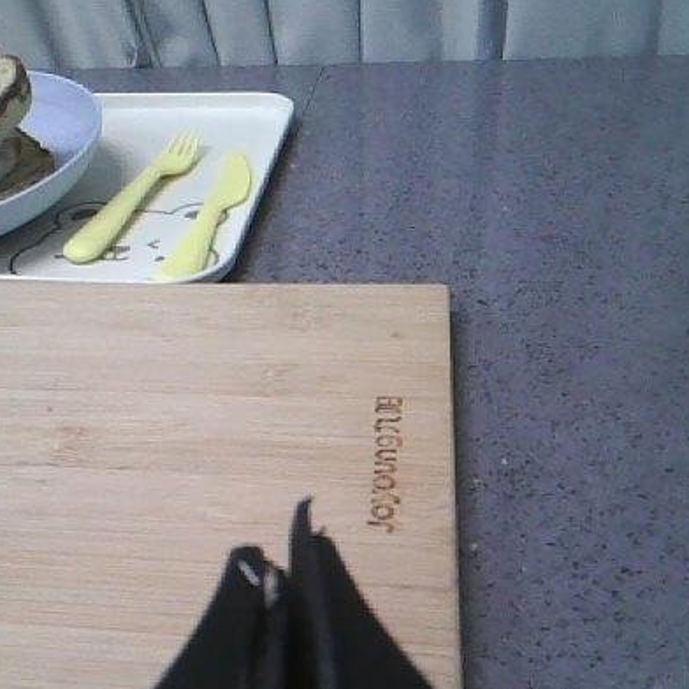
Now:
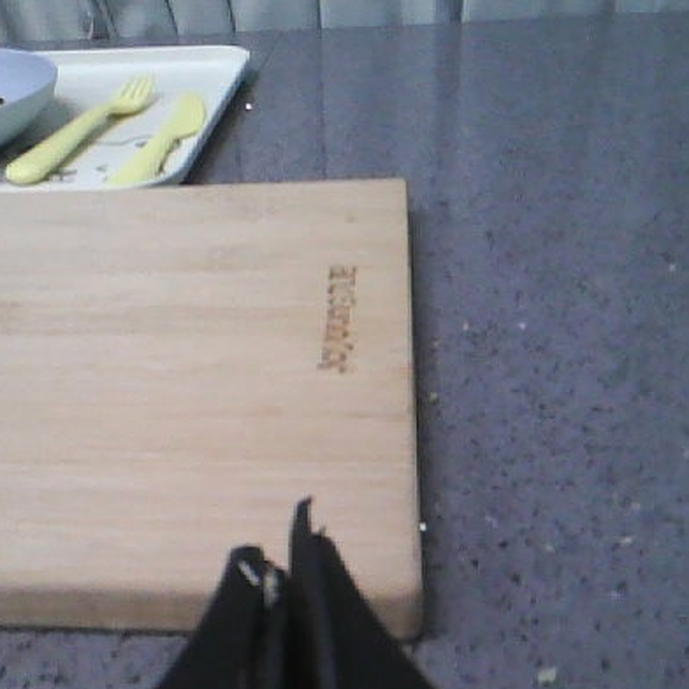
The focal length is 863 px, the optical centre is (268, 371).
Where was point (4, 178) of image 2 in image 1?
[61, 255]
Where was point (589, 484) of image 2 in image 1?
[617, 660]
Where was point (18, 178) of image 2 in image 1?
[75, 257]
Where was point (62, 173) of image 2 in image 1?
[116, 249]
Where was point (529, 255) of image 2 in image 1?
[566, 375]
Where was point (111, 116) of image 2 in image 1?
[161, 179]
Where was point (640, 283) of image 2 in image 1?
[672, 417]
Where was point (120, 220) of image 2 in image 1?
[176, 326]
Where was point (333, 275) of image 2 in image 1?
[379, 407]
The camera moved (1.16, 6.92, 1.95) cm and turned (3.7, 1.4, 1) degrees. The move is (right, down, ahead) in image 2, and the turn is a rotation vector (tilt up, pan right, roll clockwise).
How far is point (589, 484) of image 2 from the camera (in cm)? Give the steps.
In image 1: (617, 660)
Lens distortion: small
Corrected for the turn = (617, 660) rotated by (-3.7, -1.4, -1) degrees = (606, 714)
Parallax in y = 714 − 484 = 230 px
Pixels from centre = 714 − 371 = 343 px
Depth = (focal length × move down − pixels from centre × move ahead) / parallax = (863 × 6.92 − 343 × 1.95) / 230 = (5971.96 − 668.85) / 230 = 5303.11 / 230 = 23.1 cm
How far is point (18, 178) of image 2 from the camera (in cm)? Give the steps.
In image 1: (75, 257)
Lens distortion: small
Corrected for the turn = (75, 257) rotated by (-3.7, -1.4, -1) degrees = (53, 316)
Parallax in y = 316 − 178 = 138 px
Pixels from centre = 316 − 371 = -55 px
Depth = (focal length × move down − pixels from centre × move ahead) / parallax = (863 × 6.92 − (-55) × 1.95) / 138 = (5971.96 − (-107.25)) / 138 = 6079.21 / 138 = 44.1 cm
